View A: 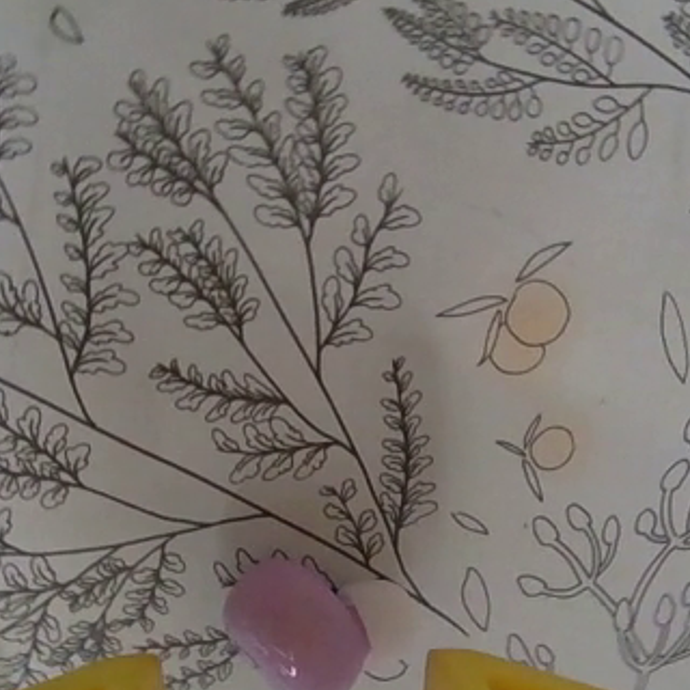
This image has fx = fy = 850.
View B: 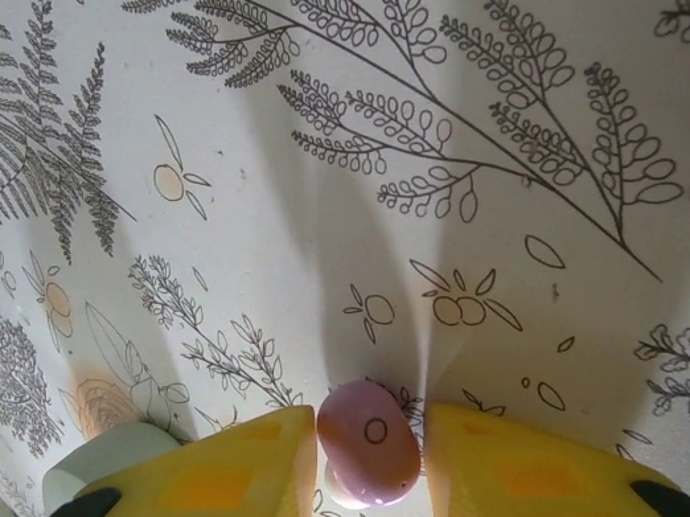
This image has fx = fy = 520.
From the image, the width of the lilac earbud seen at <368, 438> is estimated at 0.015 m.
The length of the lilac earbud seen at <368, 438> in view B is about 0.021 m.
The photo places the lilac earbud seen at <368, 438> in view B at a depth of 0.086 m.
